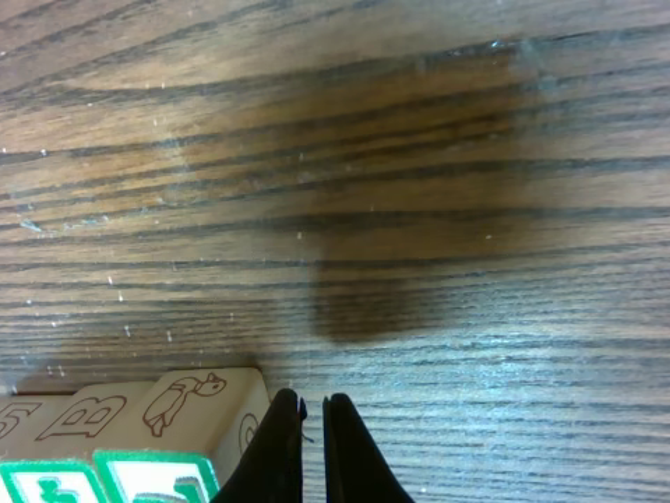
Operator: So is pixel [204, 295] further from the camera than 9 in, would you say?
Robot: no
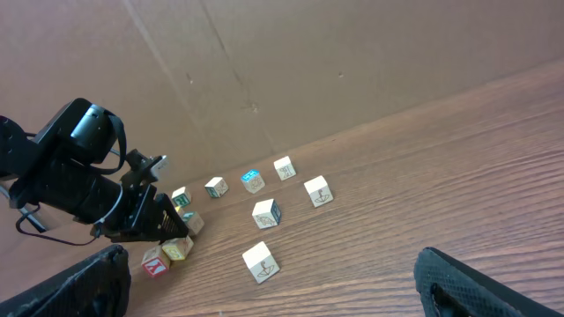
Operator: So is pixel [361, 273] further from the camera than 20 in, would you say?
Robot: no
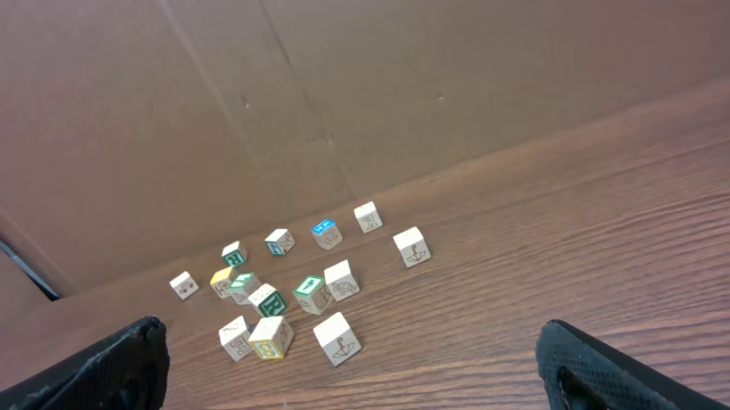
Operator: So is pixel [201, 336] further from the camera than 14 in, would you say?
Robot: yes
